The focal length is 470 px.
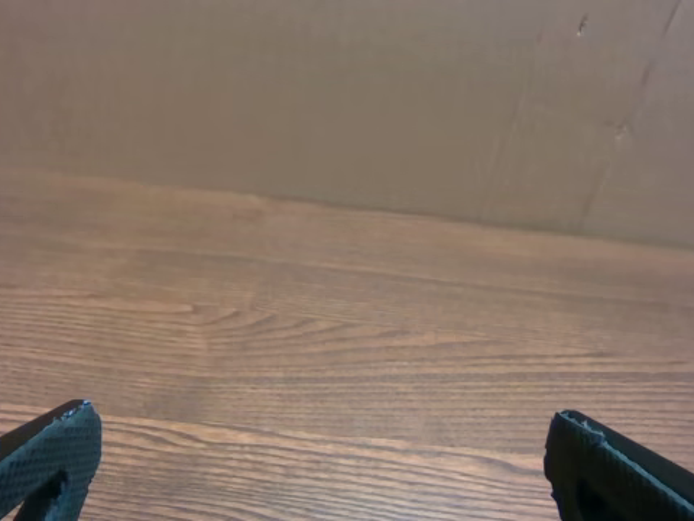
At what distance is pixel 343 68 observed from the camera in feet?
1.770

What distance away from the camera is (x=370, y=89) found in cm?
55.2

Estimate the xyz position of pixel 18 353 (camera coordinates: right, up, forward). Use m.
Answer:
(-0.230, -0.065, 0.316)

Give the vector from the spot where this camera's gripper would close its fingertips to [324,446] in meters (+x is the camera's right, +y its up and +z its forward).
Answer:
(-0.009, -0.082, 0.197)

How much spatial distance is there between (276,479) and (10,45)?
559mm

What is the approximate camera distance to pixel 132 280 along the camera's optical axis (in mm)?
412

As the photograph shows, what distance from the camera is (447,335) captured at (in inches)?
16.29

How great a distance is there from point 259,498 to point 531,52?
1.741ft

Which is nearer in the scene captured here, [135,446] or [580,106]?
[135,446]

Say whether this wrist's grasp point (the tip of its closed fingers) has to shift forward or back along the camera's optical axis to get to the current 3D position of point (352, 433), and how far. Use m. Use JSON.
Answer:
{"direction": "forward", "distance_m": 0.210}

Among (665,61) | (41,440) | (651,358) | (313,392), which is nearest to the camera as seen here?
(41,440)

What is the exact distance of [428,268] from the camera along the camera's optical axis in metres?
0.514

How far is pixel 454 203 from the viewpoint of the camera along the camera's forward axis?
25.01 inches

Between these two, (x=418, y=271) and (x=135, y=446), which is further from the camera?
(x=418, y=271)

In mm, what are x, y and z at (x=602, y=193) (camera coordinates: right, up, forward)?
(338, 89, 636)

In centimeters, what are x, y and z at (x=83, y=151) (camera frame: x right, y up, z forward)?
(-33.4, 13.8, 57.7)

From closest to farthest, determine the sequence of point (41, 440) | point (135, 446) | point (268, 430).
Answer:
point (41, 440) < point (135, 446) < point (268, 430)

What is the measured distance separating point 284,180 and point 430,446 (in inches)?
15.75

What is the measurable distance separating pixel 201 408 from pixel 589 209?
0.571 meters

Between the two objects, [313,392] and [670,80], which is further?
[670,80]

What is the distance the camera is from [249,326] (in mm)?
381

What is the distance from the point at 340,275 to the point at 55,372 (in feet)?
0.848

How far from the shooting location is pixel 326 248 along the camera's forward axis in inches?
20.42

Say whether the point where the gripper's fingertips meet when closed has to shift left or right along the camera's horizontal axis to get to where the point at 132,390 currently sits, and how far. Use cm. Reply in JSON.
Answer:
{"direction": "left", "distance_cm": 13.8}

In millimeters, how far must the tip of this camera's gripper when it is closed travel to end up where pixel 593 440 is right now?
49

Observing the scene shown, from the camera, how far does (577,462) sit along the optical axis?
87 mm

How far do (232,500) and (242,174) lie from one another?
1.411ft
